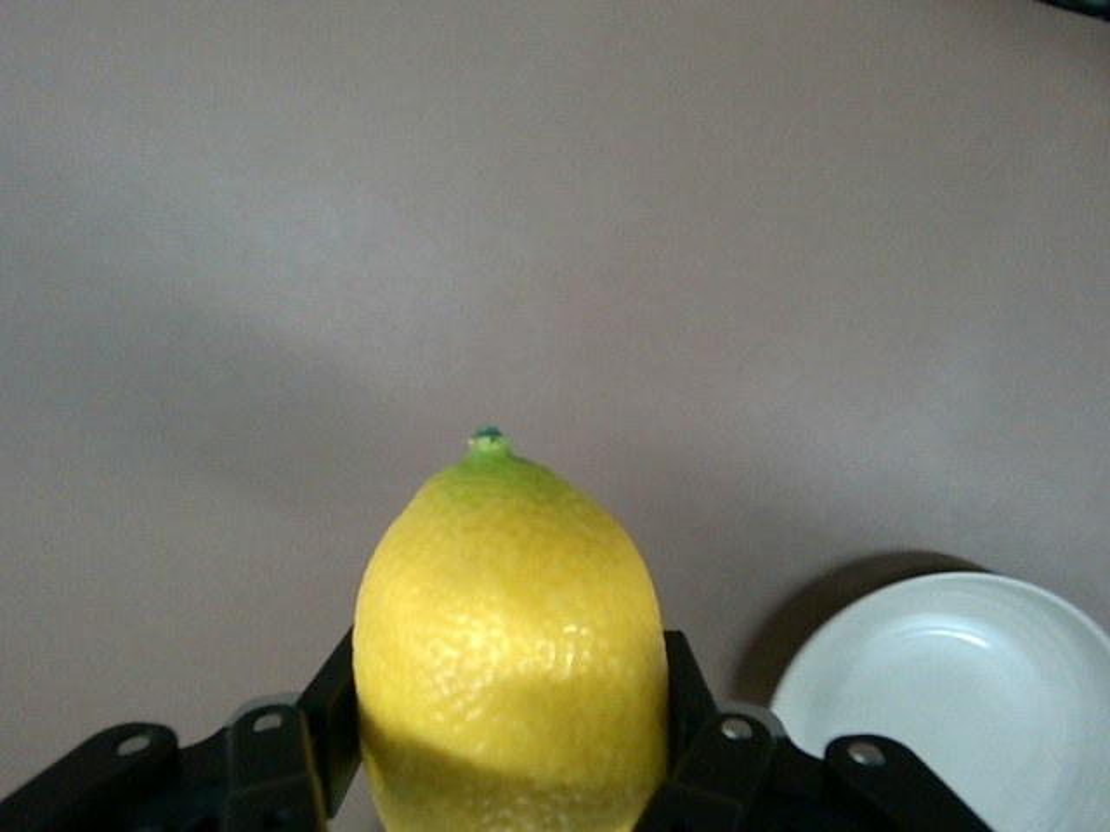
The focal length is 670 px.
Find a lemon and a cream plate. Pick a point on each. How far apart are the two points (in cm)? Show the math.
Lemon: at (510, 657), depth ≈ 11.1 cm
Cream plate: at (973, 668), depth ≈ 35.7 cm
Gap across the image ≈ 24.8 cm
Depth gap = 35.7 - 11.1 = 24.6 cm
Straight-line distance = sqrt(gap across the image^2 + depth gap^2) = sqrt(24.8^2 + 24.6^2) = 34.9 cm
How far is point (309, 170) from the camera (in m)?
0.344
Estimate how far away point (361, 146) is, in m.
0.343
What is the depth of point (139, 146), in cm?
34.3
